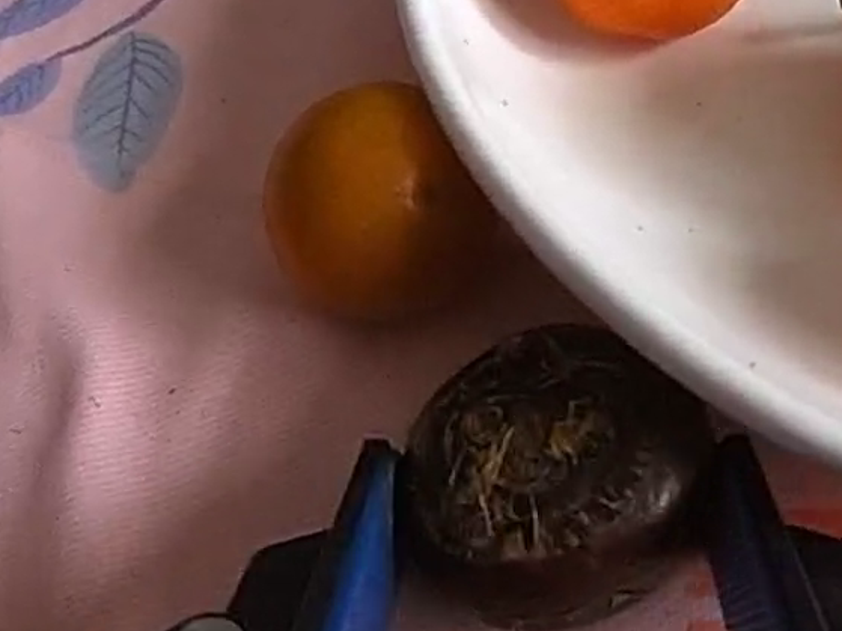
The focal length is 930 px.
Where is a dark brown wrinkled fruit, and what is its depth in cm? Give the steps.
Position in the image: (555, 476)
Edge pixels: (435, 390), (670, 574)
Size in the image = sqrt((670 - 435)^2 + (574 - 390)^2) = 298 px
Actual size: about 3.7 cm
Distance = focal length * actual size / size in the image = 930 * 3.7 / 298 = 11.5 cm
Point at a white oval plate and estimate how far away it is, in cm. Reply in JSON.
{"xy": [726, 211], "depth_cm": 14.4}
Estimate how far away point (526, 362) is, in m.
0.116
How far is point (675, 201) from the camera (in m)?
0.145
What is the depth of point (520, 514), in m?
0.104
